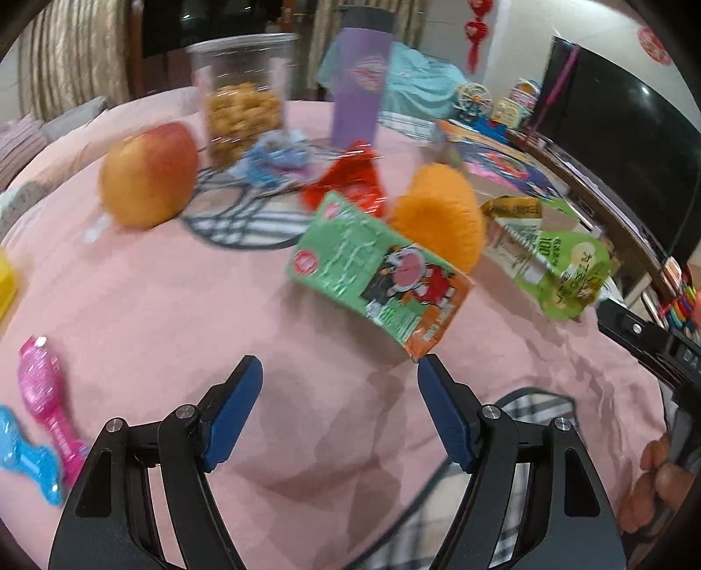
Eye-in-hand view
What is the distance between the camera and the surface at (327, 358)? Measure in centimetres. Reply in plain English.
In camera coordinates, the surface at (327, 358) has a depth of 13.0 cm.
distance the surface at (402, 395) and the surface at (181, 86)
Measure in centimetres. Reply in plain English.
The surface at (402, 395) and the surface at (181, 86) sit about 368.3 cm from each other.
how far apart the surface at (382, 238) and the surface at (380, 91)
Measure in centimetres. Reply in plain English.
A straight line from the surface at (382, 238) to the surface at (380, 91) would be 24.8 cm long.
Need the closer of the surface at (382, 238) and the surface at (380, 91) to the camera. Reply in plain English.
Looking at the surface at (382, 238) and the surface at (380, 91), the camera sits closer to the surface at (382, 238).
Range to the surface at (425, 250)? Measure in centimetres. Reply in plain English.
The range from the camera to the surface at (425, 250) is 10.9 cm.
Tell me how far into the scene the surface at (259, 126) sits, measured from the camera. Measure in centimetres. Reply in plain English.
The distance between the lens and the surface at (259, 126) is 21.4 cm.
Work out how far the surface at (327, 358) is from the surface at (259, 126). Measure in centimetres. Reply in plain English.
From the surface at (327, 358) to the surface at (259, 126) it is 21.6 cm.
